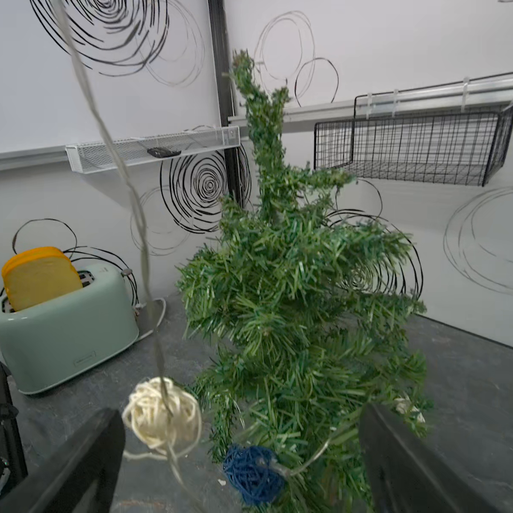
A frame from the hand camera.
### How far ahead of the fingertips, in the direction they point, is the tree?
(A) 48.3 cm (B) 11.2 cm (C) 18.2 cm (D) 29.7 cm
B

### Need the left-right offset of the tree wrt the fingertips.
(A) 5.1 cm left (B) 5.1 cm right
B

